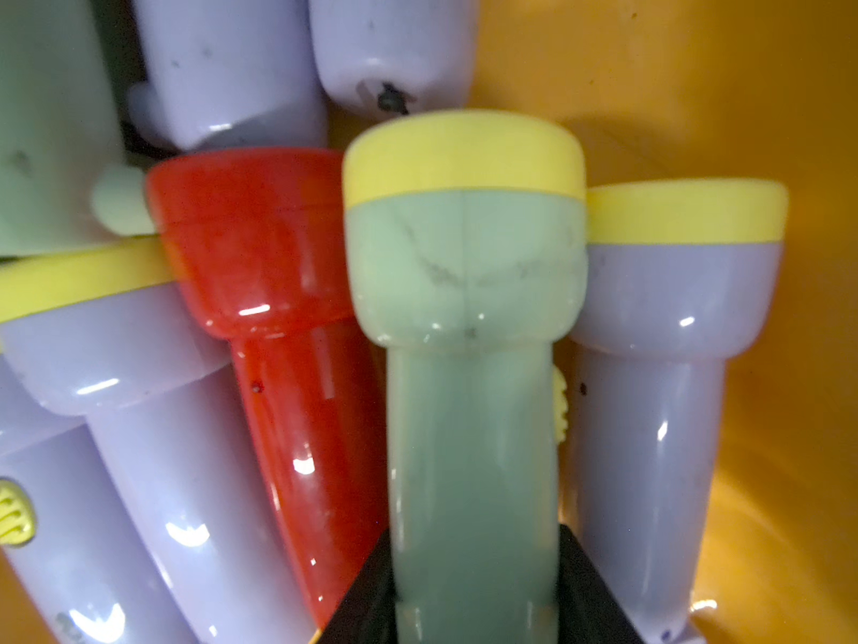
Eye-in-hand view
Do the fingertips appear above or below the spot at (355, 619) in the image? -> Above
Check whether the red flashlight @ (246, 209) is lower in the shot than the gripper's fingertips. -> Nope
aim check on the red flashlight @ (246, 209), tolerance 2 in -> Nope
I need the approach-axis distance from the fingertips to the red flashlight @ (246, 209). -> 0.2 in
